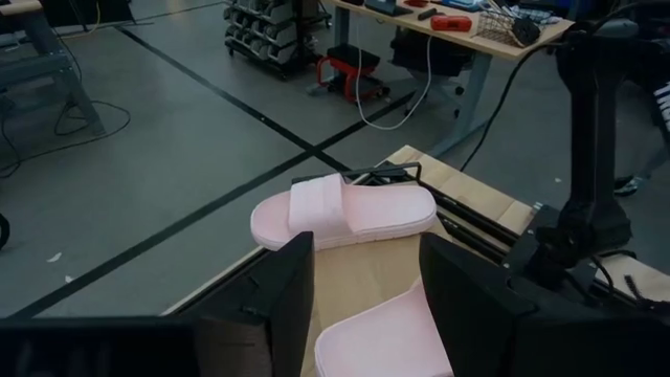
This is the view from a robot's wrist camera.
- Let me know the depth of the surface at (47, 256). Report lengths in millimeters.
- 1594 millimeters
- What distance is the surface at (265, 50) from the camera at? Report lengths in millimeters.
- 3044 millimeters
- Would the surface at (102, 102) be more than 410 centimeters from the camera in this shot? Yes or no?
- no
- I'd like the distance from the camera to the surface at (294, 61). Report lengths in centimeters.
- 310.2 centimeters
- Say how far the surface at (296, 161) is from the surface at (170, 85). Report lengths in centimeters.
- 159.2 centimeters
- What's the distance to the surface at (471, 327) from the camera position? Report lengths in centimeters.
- 7.5 centimeters
